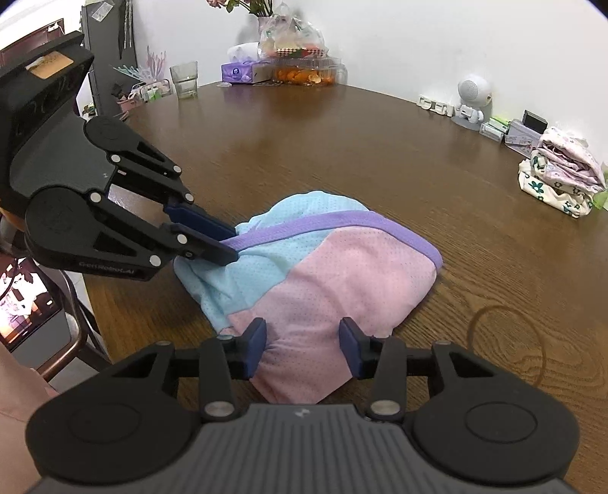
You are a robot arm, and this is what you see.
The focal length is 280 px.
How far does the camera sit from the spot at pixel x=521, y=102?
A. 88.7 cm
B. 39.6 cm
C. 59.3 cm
B.
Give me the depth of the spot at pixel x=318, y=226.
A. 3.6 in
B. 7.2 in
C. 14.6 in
B.
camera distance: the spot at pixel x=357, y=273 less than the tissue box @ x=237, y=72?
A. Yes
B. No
A.
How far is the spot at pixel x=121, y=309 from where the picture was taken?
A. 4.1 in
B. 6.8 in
B.
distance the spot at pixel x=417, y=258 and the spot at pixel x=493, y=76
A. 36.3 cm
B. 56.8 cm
B.
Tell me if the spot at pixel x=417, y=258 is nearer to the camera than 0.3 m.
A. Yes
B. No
A.
